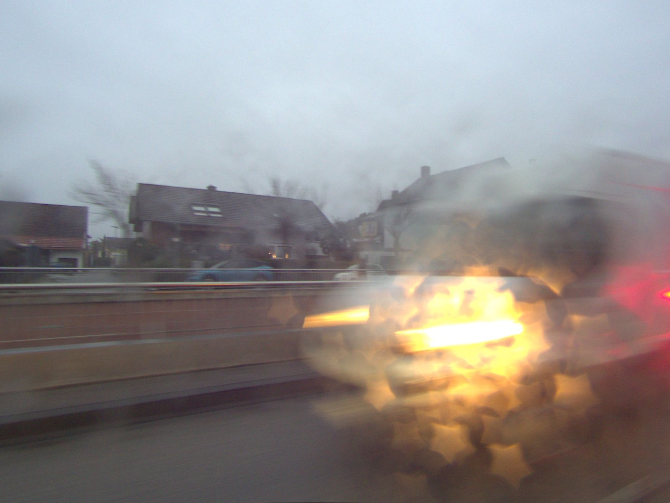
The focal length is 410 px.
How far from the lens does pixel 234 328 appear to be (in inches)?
543

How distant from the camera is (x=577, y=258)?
11.3 feet

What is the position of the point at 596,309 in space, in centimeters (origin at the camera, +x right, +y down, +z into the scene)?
(212, 46, 345)

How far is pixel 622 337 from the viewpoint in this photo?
11.9ft

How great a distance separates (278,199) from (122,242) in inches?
229

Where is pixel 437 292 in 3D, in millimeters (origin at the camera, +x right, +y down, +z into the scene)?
(906, 347, 3690)

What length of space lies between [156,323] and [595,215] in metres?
12.0

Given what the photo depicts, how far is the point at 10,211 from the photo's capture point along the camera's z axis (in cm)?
5231

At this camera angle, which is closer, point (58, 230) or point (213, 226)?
point (213, 226)

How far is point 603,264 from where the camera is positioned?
10.7ft

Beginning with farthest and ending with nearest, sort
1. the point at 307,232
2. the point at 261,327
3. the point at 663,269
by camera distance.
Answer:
the point at 307,232 → the point at 261,327 → the point at 663,269

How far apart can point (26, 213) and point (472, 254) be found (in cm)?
6497

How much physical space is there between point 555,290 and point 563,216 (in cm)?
163

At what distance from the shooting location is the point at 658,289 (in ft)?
13.1

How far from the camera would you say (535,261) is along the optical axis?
3.42 m

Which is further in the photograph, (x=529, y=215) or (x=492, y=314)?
(x=529, y=215)

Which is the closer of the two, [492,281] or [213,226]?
[492,281]

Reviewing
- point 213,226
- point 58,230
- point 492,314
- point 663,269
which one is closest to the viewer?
point 492,314

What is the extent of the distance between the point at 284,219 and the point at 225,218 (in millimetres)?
18990

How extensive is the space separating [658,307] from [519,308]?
176cm

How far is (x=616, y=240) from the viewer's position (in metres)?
3.76

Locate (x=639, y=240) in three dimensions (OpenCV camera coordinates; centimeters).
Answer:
(289, -10, 405)

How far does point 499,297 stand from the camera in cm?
326
